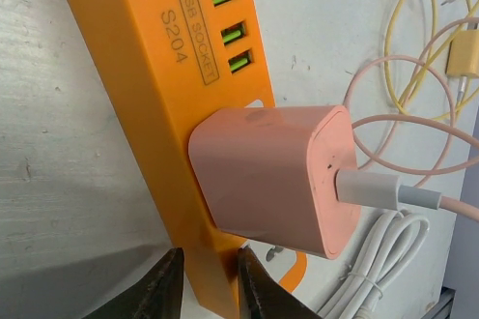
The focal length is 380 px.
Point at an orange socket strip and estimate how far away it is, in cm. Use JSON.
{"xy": [157, 19], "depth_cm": 10.3}
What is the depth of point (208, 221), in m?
0.133
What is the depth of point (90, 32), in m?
0.115
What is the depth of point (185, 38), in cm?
11.1
